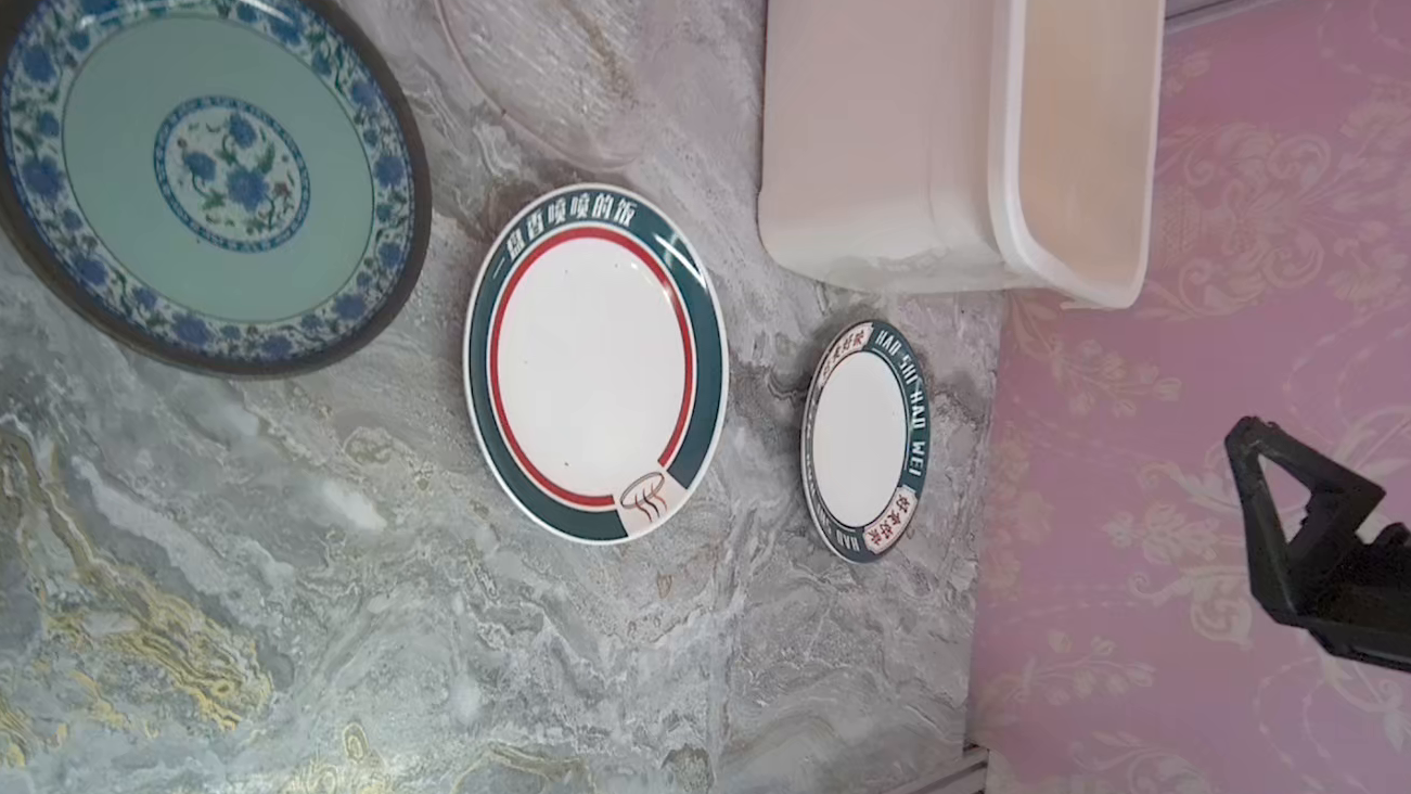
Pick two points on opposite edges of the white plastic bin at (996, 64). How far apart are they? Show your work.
Physical span ≈ 27.3 cm
Edges: (765, 55), (1160, 72)
Apparent span = √((1160 − 765)² + (72 − 55)²) = 395 px
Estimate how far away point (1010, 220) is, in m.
0.365
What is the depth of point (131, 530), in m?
0.275
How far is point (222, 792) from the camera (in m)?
0.301
